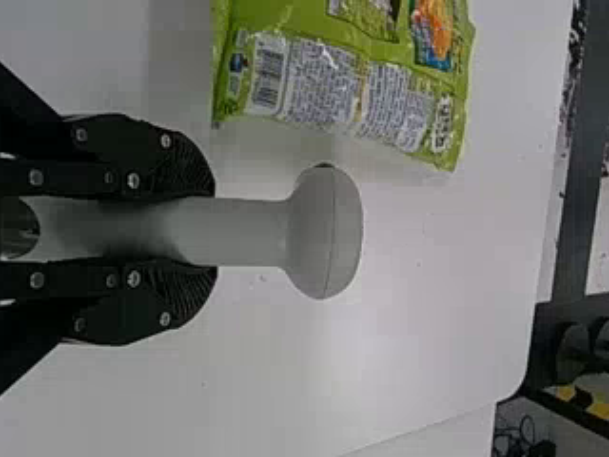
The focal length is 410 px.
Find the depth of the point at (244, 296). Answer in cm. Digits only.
31.9
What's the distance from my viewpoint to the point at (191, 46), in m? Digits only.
0.279
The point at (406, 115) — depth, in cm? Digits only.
30.6
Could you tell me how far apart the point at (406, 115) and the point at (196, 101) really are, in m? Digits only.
0.150
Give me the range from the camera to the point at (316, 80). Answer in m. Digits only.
0.266
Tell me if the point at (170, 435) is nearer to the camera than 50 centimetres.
yes
